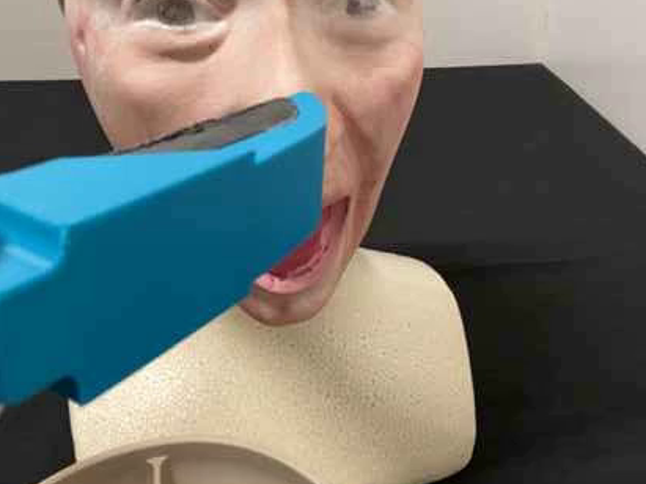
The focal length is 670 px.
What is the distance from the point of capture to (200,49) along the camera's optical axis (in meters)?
0.194

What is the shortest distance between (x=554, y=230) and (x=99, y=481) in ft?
1.289

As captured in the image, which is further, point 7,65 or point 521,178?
point 7,65

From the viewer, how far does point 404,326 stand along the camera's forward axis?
14.39 inches

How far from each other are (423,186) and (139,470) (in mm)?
388

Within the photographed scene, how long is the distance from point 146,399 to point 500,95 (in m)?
0.618

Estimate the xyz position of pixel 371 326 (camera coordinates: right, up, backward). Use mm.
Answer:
(26, -44, -355)

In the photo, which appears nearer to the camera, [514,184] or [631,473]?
[631,473]

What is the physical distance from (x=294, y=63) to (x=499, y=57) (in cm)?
78.4

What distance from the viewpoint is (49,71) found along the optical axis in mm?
930

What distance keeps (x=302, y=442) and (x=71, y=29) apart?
8.57 inches

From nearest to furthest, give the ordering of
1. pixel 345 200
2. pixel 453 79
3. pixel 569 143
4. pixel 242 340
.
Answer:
pixel 345 200 → pixel 242 340 → pixel 569 143 → pixel 453 79

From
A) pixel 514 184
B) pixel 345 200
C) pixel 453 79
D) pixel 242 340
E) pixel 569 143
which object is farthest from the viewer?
pixel 453 79

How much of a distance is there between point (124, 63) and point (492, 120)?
606 mm

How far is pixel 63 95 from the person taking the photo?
0.877 m

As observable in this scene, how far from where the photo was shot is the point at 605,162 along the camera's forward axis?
2.122 ft

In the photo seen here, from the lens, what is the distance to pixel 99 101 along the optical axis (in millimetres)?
214

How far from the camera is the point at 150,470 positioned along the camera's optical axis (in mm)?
314

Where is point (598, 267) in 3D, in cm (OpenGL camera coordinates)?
(20.5, -1.9, -50.3)

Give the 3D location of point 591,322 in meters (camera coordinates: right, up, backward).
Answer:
(0.178, -0.054, -0.450)

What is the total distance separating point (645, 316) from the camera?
454 millimetres

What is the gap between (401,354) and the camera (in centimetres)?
35.6

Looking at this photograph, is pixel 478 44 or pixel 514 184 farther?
pixel 478 44
